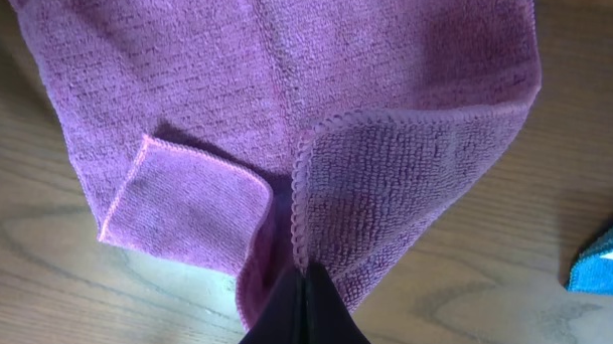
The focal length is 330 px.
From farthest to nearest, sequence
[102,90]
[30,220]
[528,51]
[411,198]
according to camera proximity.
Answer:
[30,220] → [102,90] → [528,51] → [411,198]

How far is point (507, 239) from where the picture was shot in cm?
22.7

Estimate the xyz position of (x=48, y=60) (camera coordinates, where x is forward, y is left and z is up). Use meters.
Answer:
(0.194, 0.158, 0.068)

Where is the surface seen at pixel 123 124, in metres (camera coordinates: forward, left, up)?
(0.203, 0.116, 0.030)

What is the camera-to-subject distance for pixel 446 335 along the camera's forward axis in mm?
253

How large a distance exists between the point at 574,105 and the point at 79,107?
1.000 ft

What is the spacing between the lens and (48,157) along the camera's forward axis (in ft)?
0.736

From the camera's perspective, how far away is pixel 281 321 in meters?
0.065

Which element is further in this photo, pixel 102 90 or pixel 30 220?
pixel 30 220

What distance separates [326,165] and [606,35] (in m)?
0.196

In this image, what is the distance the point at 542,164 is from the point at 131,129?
263 mm

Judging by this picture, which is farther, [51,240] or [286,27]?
[51,240]

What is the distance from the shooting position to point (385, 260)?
0.127 meters

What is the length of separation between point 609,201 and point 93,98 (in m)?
0.337

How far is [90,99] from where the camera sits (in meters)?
0.199

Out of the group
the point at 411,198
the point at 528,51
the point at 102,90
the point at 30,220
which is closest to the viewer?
the point at 411,198

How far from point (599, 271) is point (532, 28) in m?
0.166

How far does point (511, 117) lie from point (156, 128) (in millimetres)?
204

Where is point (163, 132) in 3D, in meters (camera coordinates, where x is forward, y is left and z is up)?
(0.204, 0.091, 0.025)

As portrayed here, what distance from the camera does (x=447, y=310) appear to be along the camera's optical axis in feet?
0.810

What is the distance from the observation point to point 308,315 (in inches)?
2.64

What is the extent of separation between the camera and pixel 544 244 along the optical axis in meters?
0.227

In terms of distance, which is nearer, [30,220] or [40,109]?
[40,109]
